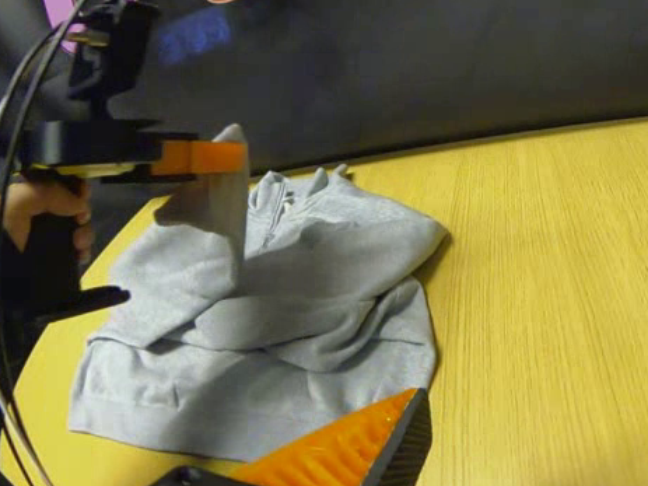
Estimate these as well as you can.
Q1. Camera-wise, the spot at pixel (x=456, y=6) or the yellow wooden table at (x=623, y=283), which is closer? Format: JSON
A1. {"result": "yellow wooden table at (x=623, y=283)"}

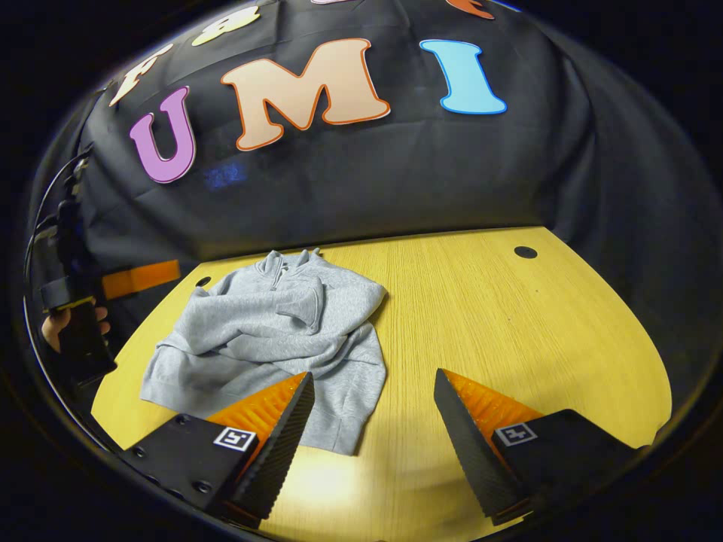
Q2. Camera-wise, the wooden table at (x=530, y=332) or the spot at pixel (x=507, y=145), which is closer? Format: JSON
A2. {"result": "wooden table at (x=530, y=332)"}

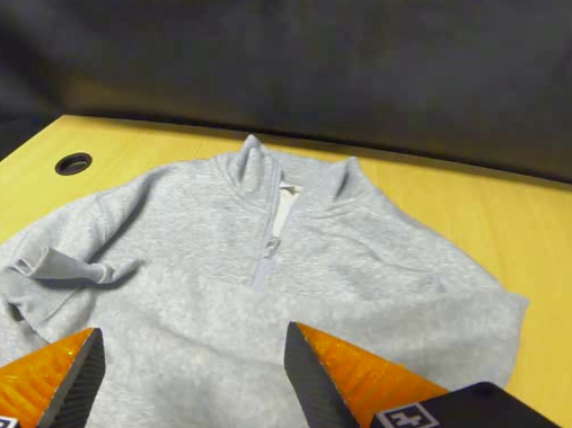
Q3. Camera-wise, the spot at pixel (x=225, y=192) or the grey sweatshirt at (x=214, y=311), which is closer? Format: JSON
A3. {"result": "grey sweatshirt at (x=214, y=311)"}

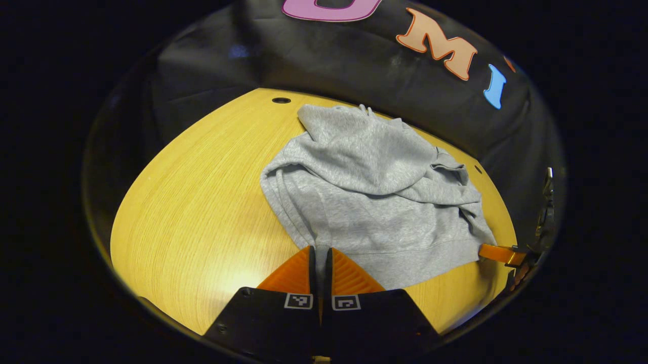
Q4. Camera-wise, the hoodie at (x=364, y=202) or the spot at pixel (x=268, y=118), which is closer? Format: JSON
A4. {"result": "hoodie at (x=364, y=202)"}

